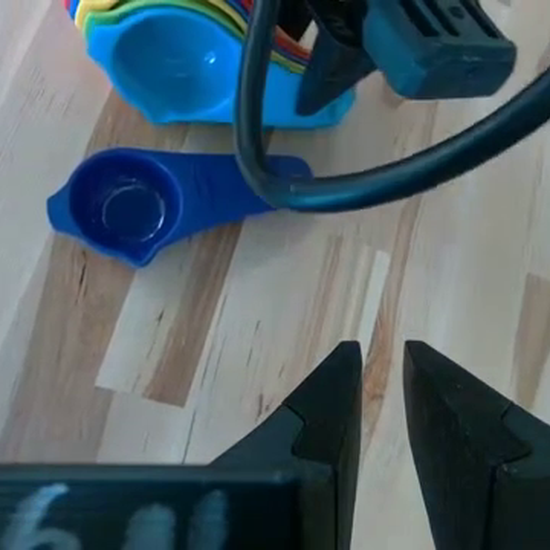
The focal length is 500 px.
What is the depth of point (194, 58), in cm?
22.5
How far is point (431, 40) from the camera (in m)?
0.158
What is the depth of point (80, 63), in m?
0.261
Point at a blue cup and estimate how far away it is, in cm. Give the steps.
Location: (141, 197)
Endpoints: (131, 148), (172, 241)
Size in pixels = √((172 − 131)² + (241 − 148)²) = 102 px
Actual size ≈ 4.6 cm
Depth = focal length × actual size ÷ size in pixels = 500 × 4.6 ÷ 102 = 22.5 cm
